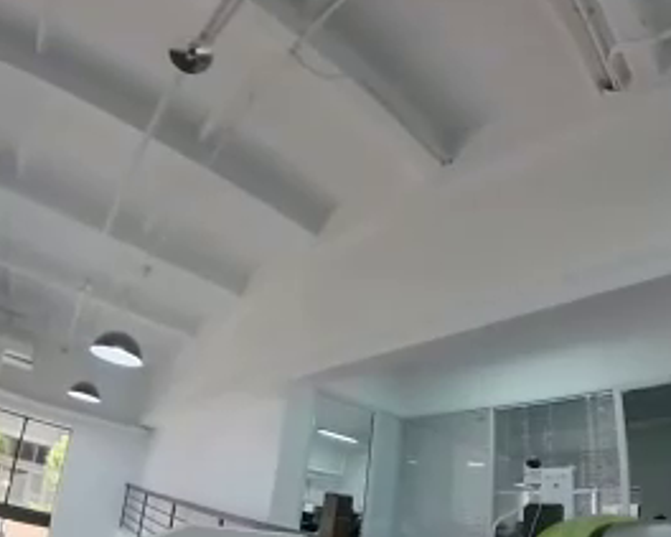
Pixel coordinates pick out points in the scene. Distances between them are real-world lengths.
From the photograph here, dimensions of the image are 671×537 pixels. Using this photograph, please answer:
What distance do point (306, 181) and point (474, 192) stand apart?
1670 mm

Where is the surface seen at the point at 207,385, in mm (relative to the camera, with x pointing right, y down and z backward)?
(-1648, 1425, -4591)

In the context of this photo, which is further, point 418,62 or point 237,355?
point 237,355

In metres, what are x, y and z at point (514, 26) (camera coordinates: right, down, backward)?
(1.030, -1.509, -2.124)

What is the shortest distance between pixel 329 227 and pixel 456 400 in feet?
7.377

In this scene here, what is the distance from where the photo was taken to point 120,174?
369.8cm

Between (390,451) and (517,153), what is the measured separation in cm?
361.0

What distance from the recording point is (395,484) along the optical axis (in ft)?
13.777

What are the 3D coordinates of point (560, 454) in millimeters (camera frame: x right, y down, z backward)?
(2169, 1684, -3011)

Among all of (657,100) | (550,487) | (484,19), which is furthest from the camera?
(550,487)

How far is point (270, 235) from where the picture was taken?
4.253 metres

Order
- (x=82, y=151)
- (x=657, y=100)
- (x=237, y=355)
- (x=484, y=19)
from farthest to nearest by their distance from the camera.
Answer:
(x=237, y=355)
(x=82, y=151)
(x=484, y=19)
(x=657, y=100)

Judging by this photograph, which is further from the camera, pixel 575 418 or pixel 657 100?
pixel 575 418

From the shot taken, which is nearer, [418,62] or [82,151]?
[418,62]

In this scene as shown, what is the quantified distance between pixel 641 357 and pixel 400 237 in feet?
6.731

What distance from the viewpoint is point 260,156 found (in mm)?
3495

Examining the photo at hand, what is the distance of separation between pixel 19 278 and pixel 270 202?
13.768 feet

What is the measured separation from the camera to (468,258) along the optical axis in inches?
90.36

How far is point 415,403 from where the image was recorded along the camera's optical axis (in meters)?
4.060

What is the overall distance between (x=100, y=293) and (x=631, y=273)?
5977 mm

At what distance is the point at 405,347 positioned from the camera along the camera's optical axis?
2.382m

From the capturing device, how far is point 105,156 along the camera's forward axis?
352.7cm

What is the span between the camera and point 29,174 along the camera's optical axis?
3728 mm
